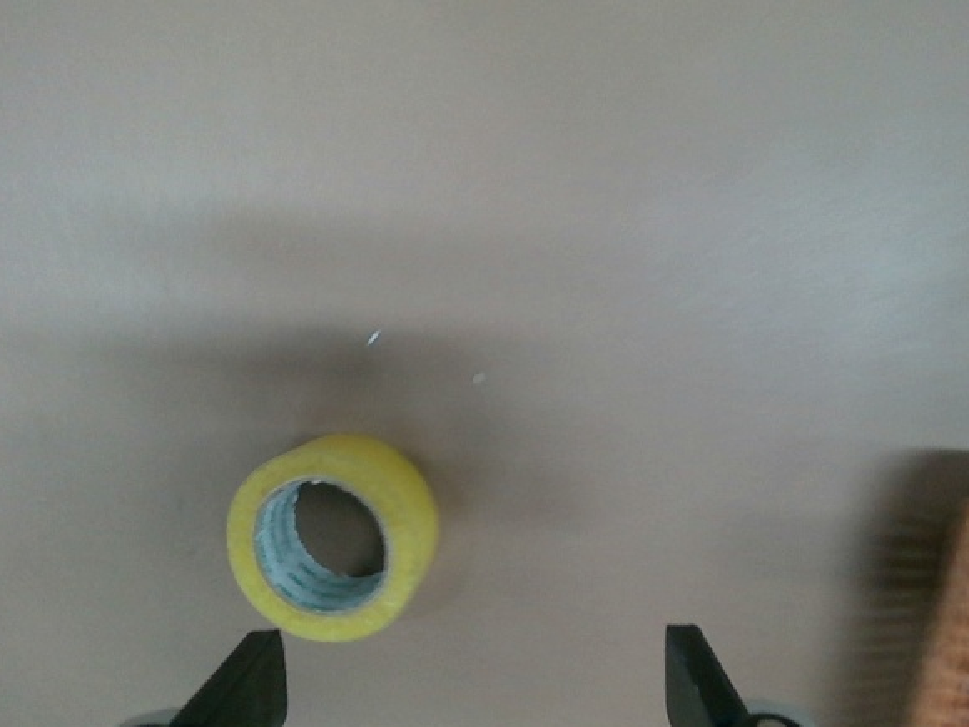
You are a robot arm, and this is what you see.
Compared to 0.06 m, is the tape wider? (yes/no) yes
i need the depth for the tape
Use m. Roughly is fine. 0.35 m
